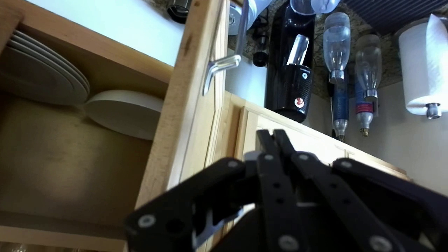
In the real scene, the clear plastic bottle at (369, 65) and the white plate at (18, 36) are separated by 1017 mm, point to point.
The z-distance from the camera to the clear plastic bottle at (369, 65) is 950 mm.
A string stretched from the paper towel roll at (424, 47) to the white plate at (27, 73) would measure 1112 mm.
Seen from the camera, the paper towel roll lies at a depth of 858 mm.
